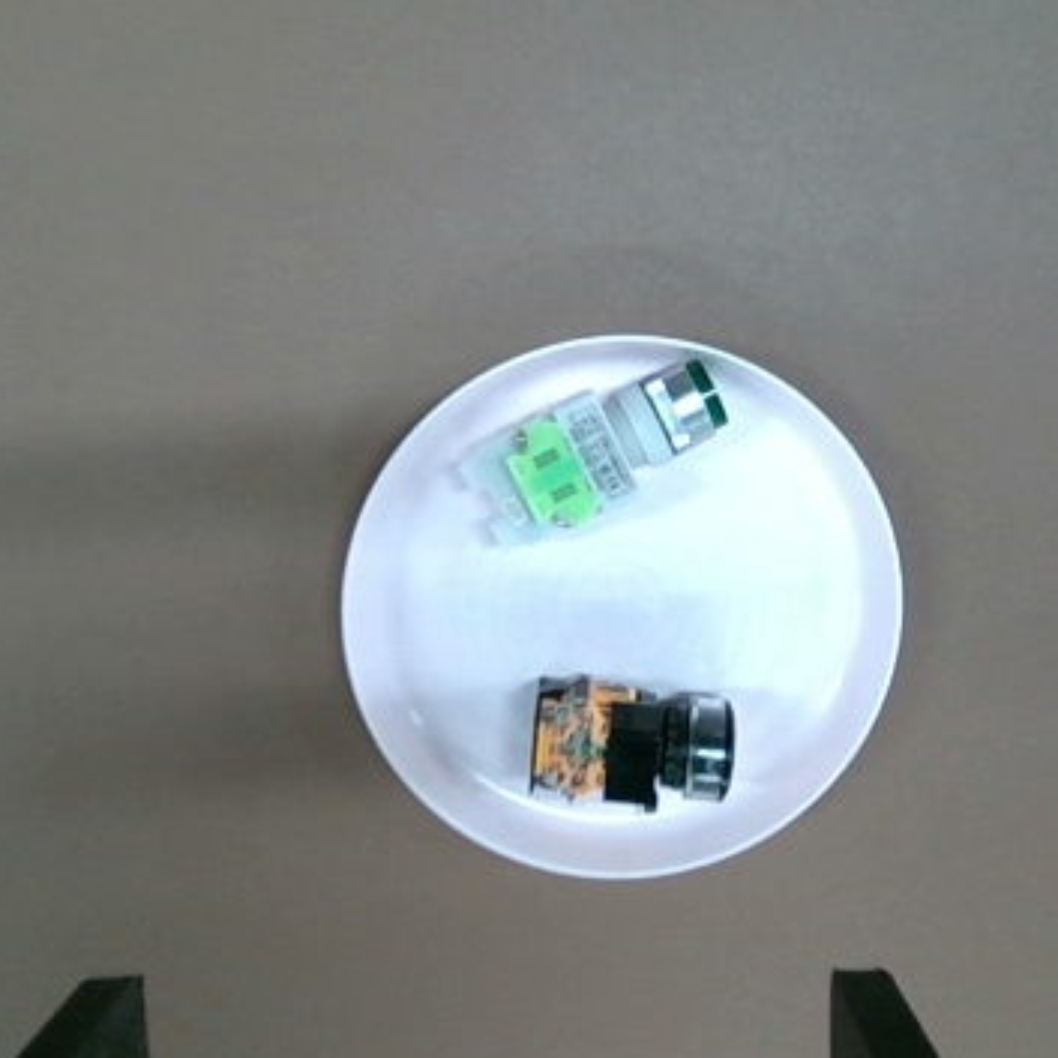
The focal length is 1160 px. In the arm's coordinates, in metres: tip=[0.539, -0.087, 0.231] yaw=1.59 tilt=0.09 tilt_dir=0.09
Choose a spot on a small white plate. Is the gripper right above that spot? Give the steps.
Small white plate: at (798, 597)
Going straight down, the gripper lands at: (521, 604)
Offset right in the picture ≈ 0.095 m
Offset up in the picture ≈ 0.000 m
Picture right, in the arm's axes = (cos(yaw), sin(yaw)) = (cos(1.59), sin(1.59)) = (-0.019, 1.000)
Picture up, in the arm's axes = (-sin(yaw), cos(yaw)) = (-1.000, -0.019)
Move = offset right × picture right + offset up × picture up = 0.095 × (-0.019, 1.000) + 0.000 × (-1.000, -0.019) = (-0.002, 0.095) m
Goal = tip + move = (0.539, -0.087) + (-0.002, 0.095) = (0.537, 0.008) m
Distance to move = √((-0.002)² + 0.095²) = 0.095 m
Lined up (within 0.02 m)? 0.095 ≥ 0.02, so no
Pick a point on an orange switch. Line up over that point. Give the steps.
Orange switch: at (624, 738)
Going straight down, the gripper lands at: (521, 604)
Offset right in the picture ≈ 0.033 m
Offset up in the picture ≈ -0.040 m
Picture right, in the arm's axes = (cos(yaw), sin(yaw)) = (cos(1.59), sin(1.59)) = (-0.019, 1.000)
Picture up, in the arm's axes = (-sin(yaw), cos(yaw)) = (-1.000, -0.019)
Move = offset right × picture right + offset up × picture up = 0.033 × (-0.019, 1.000) + (-0.040) × (-1.000, -0.019) = (0.039, 0.034) m
Goal = tip + move = (0.539, -0.087) + (0.039, 0.034) = (0.578, -0.053) m
Distance to move = √(0.039² + 0.034²) = 0.052 m
Already lined up (within 0.02 m)? 0.052 ≥ 0.02, so no
